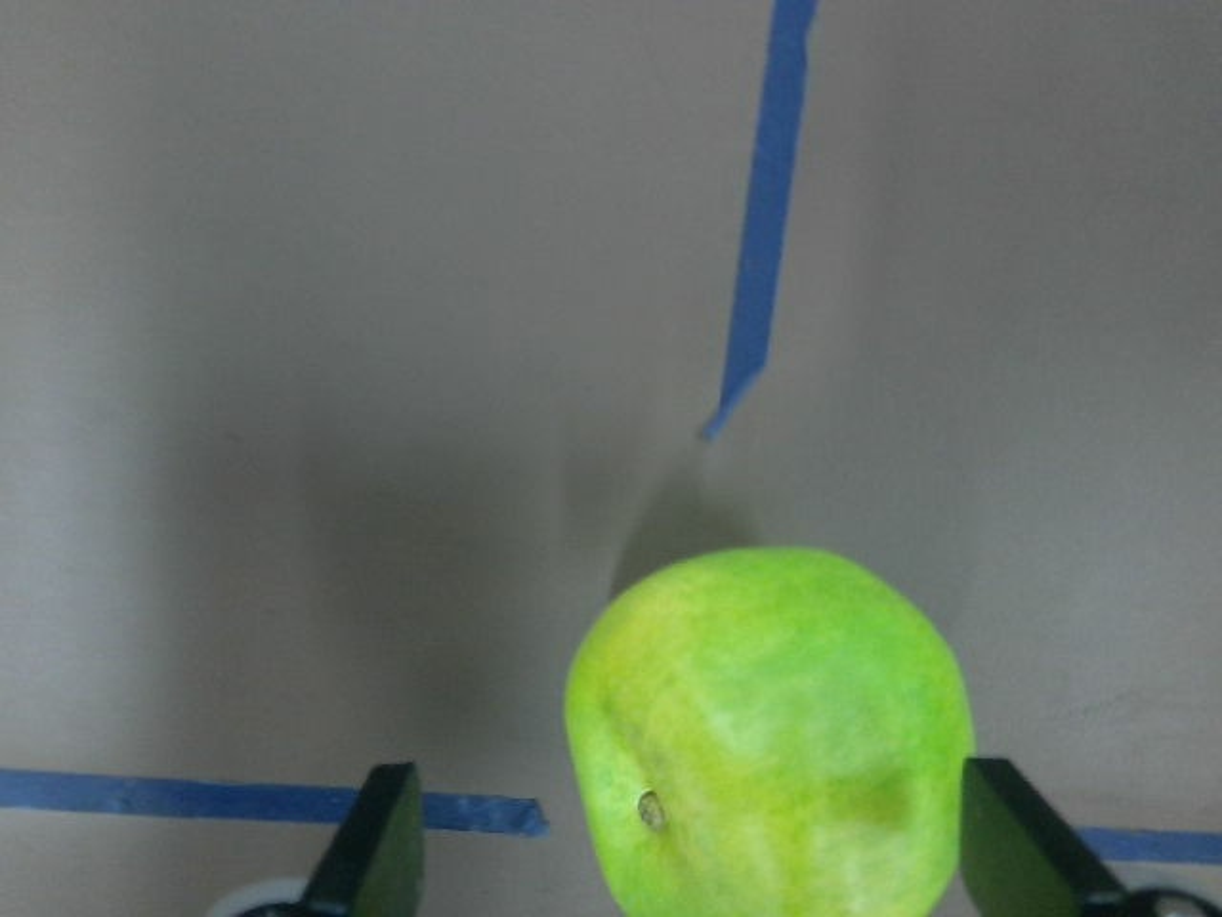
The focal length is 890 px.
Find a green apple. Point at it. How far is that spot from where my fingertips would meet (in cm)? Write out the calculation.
Where the fingertips would meet: pixel (684, 779), depth ~ 16.0 cm
Green apple: pixel (770, 717), depth ~ 15.3 cm
Ahead = object depth - fingertip depth = 15.3 - 16.0 = -0.7 cm
Right of the fingertips ~ 1.4 cm
Down from the fingertips ~ -1.3 cm
Total distance = sqrt(ahead**2 + right**2 + down**2) = sqrt((-0.7)**2 + 1.4**2 + (-1.3)**2) = 2.0 cm
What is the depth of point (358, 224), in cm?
19.5
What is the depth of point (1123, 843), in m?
0.24
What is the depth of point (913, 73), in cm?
20.1
